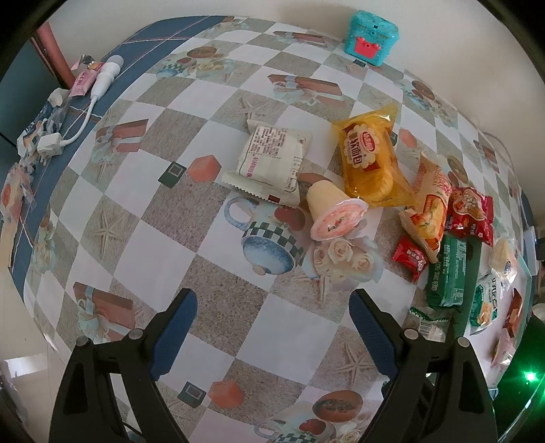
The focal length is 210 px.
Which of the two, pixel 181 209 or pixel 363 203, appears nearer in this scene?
pixel 363 203

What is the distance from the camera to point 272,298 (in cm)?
15.7

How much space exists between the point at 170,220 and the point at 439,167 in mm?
262

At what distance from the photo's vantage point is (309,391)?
0.461ft

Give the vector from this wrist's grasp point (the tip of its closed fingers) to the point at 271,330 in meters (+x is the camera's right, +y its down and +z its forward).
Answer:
(0.000, 0.040, 0.021)

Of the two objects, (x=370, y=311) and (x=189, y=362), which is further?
(x=189, y=362)

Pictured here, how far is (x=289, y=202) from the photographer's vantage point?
0.557 ft

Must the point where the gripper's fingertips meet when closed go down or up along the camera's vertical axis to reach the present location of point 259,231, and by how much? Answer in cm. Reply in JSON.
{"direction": "up", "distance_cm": 3.7}

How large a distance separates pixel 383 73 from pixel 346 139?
0.775 feet

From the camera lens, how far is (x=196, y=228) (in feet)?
0.54

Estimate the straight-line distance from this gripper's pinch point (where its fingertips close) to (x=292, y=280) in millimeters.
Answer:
35

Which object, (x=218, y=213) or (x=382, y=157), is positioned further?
(x=218, y=213)

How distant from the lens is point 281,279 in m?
0.16

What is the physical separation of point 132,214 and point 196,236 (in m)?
0.07

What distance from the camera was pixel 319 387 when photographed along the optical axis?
0.465 feet

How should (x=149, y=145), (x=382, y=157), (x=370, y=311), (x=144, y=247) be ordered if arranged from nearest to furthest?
1. (x=370, y=311)
2. (x=382, y=157)
3. (x=144, y=247)
4. (x=149, y=145)

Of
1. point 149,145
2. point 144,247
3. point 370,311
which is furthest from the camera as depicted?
point 149,145

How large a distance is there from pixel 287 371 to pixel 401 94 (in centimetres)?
38.9

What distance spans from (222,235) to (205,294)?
0.162 feet

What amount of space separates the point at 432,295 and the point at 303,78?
0.29 m

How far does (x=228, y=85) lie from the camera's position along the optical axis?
20.3cm

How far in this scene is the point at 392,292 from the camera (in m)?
0.16

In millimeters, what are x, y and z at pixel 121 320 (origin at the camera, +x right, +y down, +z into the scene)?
(-136, 78, 143)

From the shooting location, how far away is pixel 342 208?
0.14 m

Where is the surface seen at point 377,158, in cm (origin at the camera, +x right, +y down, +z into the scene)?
(8.0, -5.8, 13.8)

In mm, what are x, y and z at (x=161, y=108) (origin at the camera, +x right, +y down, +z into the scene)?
(-132, -150, 192)

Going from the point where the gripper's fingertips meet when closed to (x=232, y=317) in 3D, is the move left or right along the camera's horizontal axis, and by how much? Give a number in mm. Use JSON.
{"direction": "left", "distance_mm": 31}
